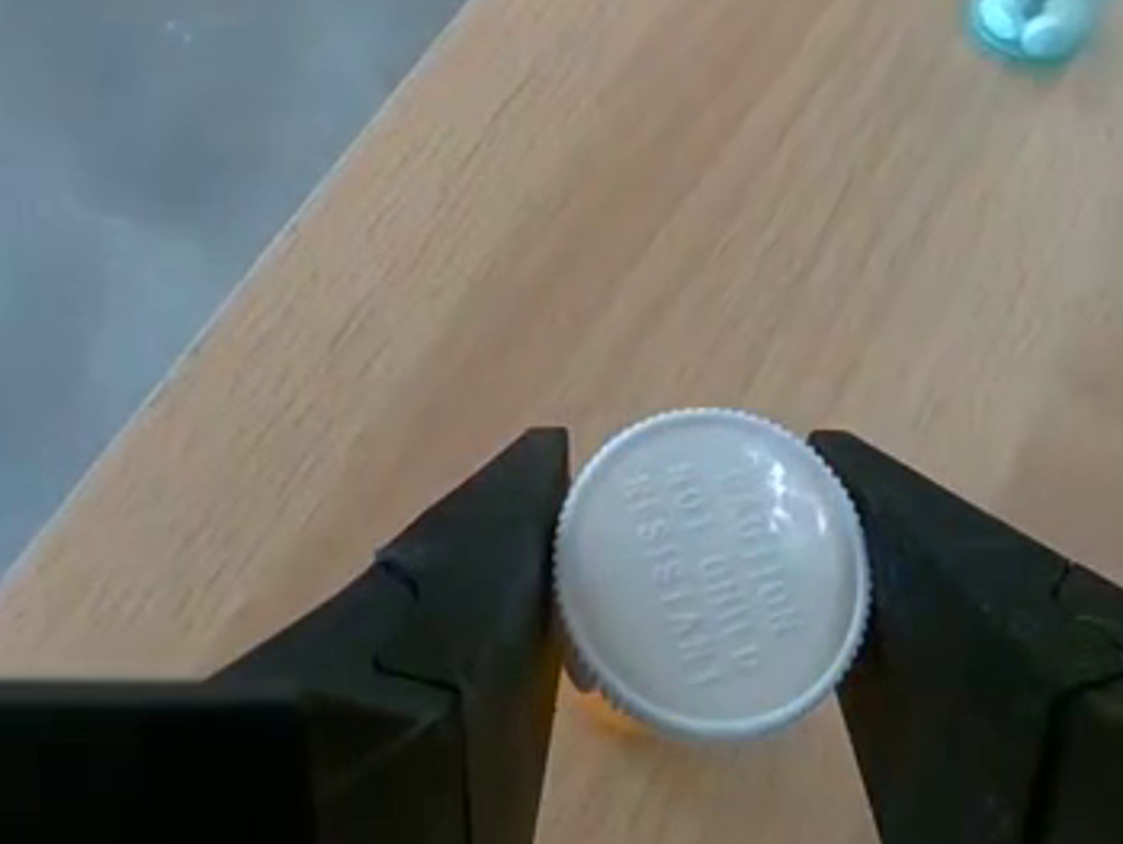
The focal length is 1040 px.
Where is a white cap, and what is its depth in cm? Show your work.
Pixel: (707, 579)
Edges: (713, 409), (713, 736)
Size in pixels = 736 - 409 = 327 px
Real size ≈ 2.5 cm
Depth = focal length × real size / size in pixels = 1040 × 2.5 / 327 = 8.0 cm
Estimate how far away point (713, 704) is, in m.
0.08
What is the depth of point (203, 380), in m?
0.15
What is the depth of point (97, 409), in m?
1.17
